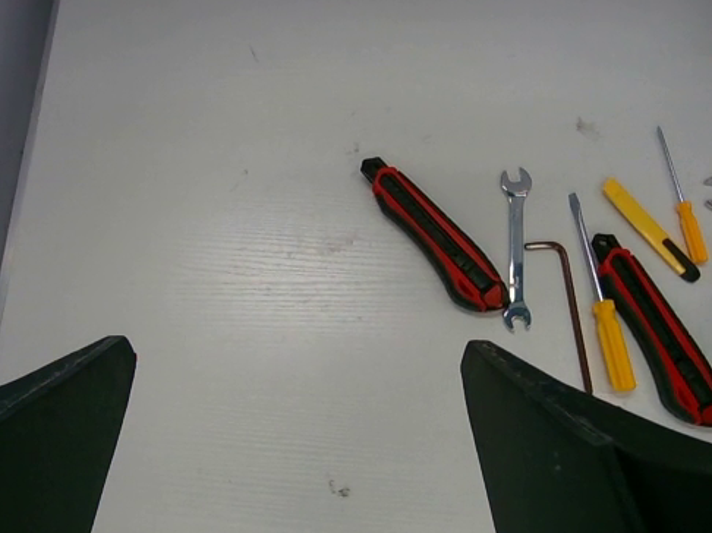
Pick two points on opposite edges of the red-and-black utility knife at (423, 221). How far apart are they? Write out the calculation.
Physical size ≈ 15.4 cm
Edges: (374, 158), (494, 310)
Size in the image = sqrt((494 - 374)^2 + (310 - 158)^2) = 194 px
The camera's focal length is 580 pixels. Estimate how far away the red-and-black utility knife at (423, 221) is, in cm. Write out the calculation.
Depth = focal length * physical size / size in the image = 580 * 15.4 / 194 = 46.0 cm
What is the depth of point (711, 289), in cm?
43.6
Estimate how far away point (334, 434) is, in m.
0.427
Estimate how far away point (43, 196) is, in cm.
49.3
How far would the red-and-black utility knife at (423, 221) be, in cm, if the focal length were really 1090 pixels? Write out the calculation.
Depth = focal length * physical size / size in the image = 1090 * 15.4 / 194 = 86.5 cm
